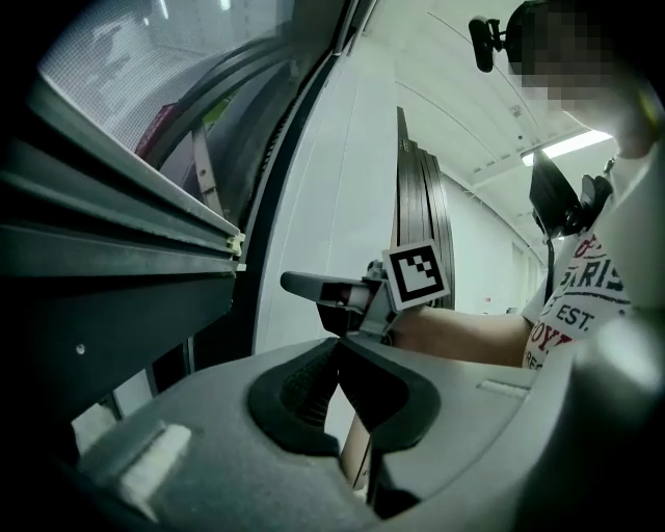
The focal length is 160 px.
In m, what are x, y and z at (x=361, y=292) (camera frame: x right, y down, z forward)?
(0.030, 0.033, 0.173)

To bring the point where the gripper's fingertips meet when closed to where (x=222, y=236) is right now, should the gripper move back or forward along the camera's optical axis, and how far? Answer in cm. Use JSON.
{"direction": "forward", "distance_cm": 5.0}

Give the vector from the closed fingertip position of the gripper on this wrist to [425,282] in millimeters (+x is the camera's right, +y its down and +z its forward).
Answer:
(86, -34, 38)

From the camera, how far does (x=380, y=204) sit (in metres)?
0.330

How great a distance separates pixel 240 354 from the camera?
0.754 feet

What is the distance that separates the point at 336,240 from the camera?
1.001ft

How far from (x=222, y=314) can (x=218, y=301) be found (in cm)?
3.1

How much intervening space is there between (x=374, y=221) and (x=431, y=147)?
6.862 feet

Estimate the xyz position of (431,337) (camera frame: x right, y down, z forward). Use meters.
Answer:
(0.105, 0.080, 0.144)

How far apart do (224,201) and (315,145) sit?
253 mm

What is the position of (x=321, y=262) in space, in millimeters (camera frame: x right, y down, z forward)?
(-25, -2, 297)

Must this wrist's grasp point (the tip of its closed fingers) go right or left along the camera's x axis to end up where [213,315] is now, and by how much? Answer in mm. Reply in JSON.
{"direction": "left", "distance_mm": 165}

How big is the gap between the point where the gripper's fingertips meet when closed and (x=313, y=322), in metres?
0.193

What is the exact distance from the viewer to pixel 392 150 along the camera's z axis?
0.348 meters

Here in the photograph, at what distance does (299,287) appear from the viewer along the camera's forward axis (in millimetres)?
196

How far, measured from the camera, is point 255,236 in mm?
241

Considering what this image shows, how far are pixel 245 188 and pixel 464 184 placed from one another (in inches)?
106.72

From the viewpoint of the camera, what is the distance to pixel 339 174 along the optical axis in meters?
0.313

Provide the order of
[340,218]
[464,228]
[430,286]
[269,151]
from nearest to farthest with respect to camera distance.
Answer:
[430,286]
[269,151]
[340,218]
[464,228]

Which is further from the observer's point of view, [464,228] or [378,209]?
[464,228]

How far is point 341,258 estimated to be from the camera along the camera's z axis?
305mm

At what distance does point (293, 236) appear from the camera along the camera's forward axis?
0.288 metres

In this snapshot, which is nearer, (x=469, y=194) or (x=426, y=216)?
(x=426, y=216)

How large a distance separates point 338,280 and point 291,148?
269 mm

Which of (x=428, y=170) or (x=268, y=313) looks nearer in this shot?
(x=268, y=313)

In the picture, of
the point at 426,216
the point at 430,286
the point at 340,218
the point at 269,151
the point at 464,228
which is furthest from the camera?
the point at 464,228

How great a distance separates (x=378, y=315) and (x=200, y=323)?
0.194 metres
